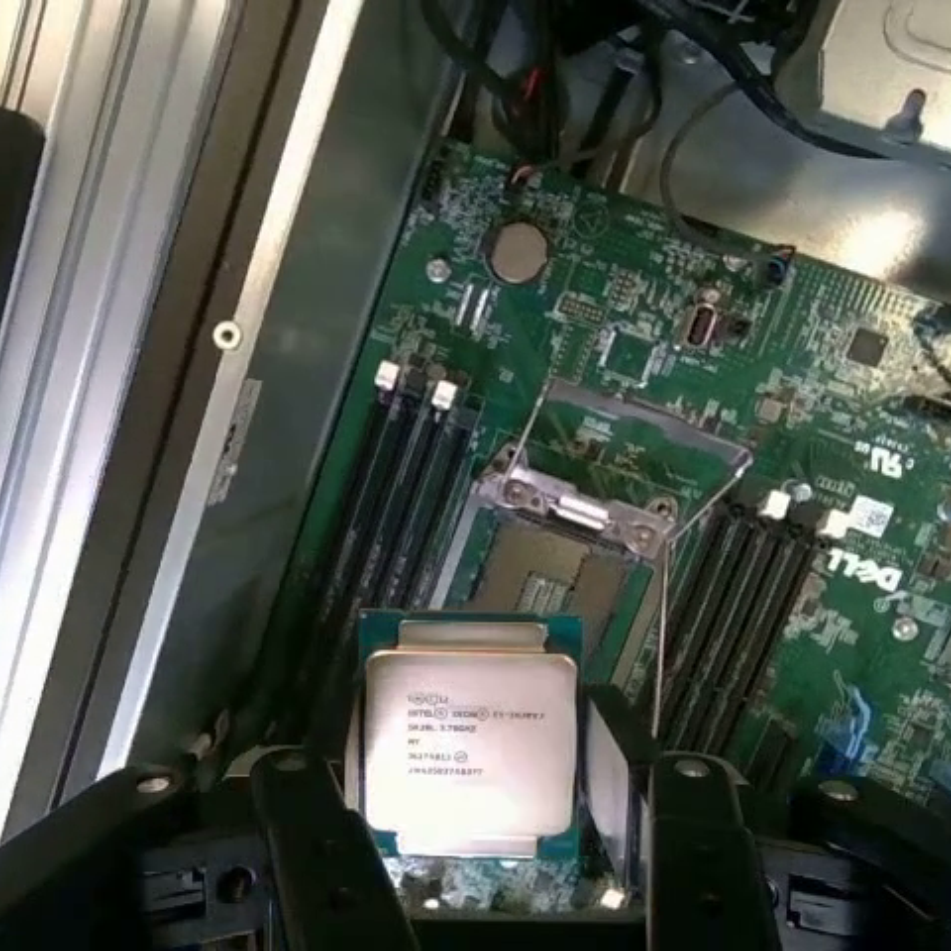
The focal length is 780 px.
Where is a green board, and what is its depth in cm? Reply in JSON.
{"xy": [827, 424], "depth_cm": 26.3}
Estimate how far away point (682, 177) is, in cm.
27.3
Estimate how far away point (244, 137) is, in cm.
12.5
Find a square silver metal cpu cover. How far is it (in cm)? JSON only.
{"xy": [470, 732], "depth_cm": 13.9}
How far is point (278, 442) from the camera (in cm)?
21.7
